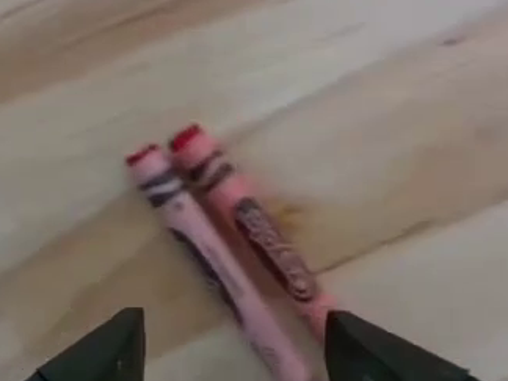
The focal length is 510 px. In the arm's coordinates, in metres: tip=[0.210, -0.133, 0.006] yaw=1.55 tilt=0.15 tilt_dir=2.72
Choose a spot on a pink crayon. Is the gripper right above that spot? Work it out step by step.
Pink crayon: pixel (160, 184)
Spot straight below the gripper: (230, 312)
Offset right in the image: about -0.017 m
Offset up in the image: about 0.031 m
Image right, in the arm's axes = (cos(yaw), sin(yaw)) = (cos(1.55), sin(1.55)) = (0.021, 1.000)
Image up, in the arm's axes = (-sin(yaw), cos(yaw)) = (-1.000, 0.021)
Move = offset right * image right + offset up * image up = -0.017 * (0.021, 1.000) + 0.031 * (-1.000, 0.021) = (-0.031, -0.016) m
Goal = tip + move = (0.210, -0.133) + (-0.031, -0.016) = (0.179, -0.149) m
Length of the move = sqrt((-0.031)^2 + (-0.016)^2) = 0.035 m
Lined up (within 0.02 m)? 0.035 >= 0.02, so no
